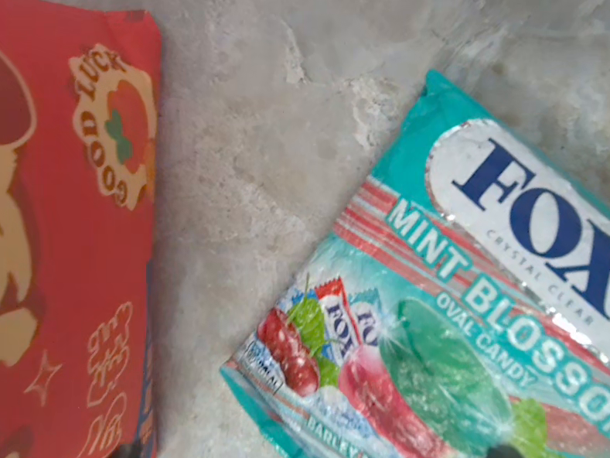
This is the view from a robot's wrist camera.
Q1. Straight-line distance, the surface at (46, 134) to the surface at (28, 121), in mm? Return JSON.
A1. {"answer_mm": 6}

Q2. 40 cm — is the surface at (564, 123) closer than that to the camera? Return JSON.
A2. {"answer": true}

